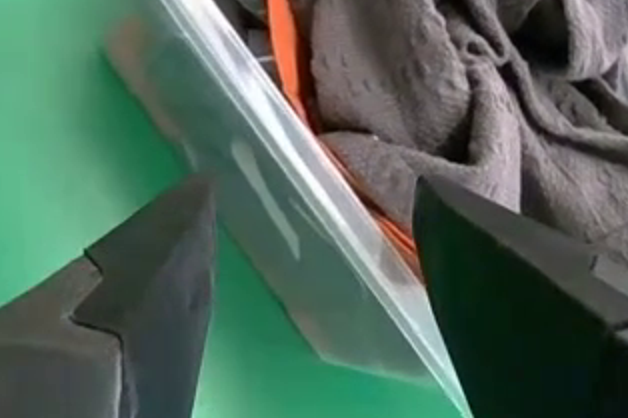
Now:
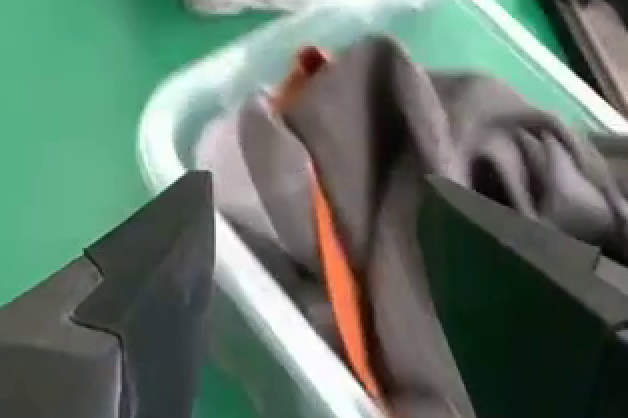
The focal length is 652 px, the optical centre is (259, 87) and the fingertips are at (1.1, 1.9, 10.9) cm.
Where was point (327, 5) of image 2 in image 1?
out of view
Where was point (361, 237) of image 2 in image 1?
out of view
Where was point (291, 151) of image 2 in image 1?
out of view
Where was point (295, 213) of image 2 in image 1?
out of view
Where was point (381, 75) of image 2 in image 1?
out of view
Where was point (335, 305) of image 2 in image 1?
[274, 45]
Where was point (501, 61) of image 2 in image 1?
out of view
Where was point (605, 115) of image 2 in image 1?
out of view
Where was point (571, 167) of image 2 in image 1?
out of view
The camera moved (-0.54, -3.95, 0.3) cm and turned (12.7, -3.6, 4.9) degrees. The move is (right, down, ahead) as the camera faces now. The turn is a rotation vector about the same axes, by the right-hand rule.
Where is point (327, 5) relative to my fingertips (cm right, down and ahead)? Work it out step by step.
In image 1: out of view, so can't triangulate
Depth by eye ≈ 29.1 cm
Right of the camera = (x - centre x) × depth / focal length = (327 - 259) × 29.1 / 652 = 3.0 cm
Down from the camera = (y - centre y) × depth / focal length = (5 - 87) × 29.1 / 652 = -3.7 cm
From the fingertips = (right, down, depth) - fingertips = (3.0, -3.7, 29.1) - (1.1, 1.9, 10.9) = (1.9, -5.6, 18.2) cm
If I closed now, would that point be between the fingertips? no
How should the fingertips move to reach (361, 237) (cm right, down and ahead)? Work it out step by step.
In image 1: out of view, so can't triangulate
Depth by eye ≈ 22.7 cm
Right of the camera = (x - centre x) × depth / focal length = (361 - 259) × 22.7 / 652 = 3.6 cm
Down from the camera = (y - centre y) × depth / focal length = (237 - 87) × 22.7 / 652 = 5.2 cm
From the fingertips = (right, down, depth) - fingertips = (3.6, 5.2, 22.7) - (1.1, 1.9, 10.9) = (2.5, 3.3, 11.8) cm
If I closed now, would that point be between the fingertips? no
